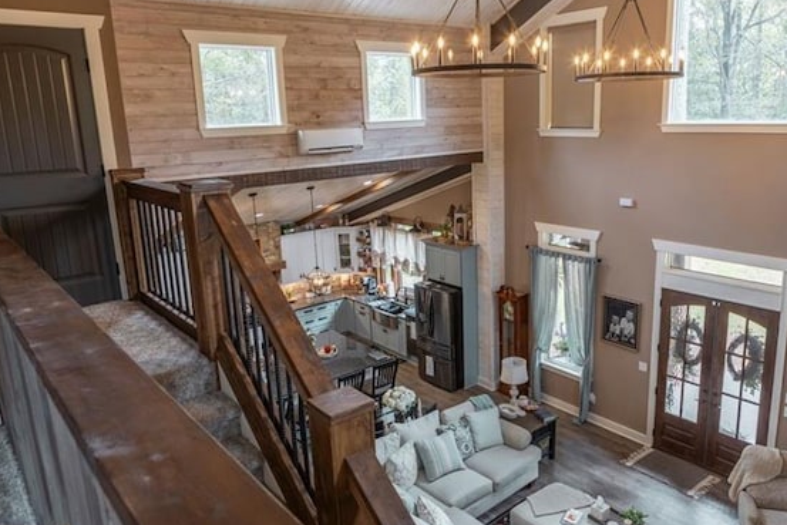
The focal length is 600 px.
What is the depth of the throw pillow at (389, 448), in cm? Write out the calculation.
Endpoints: (397, 433), (376, 455)
Physical size ≈ 32.8 cm
Size in the image = √((397 − 376)² + (455 − 433)²) = 30 px
Depth = focal length × physical size ÷ size in the image = 600 × 32.8 ÷ 30 = 656.0 cm
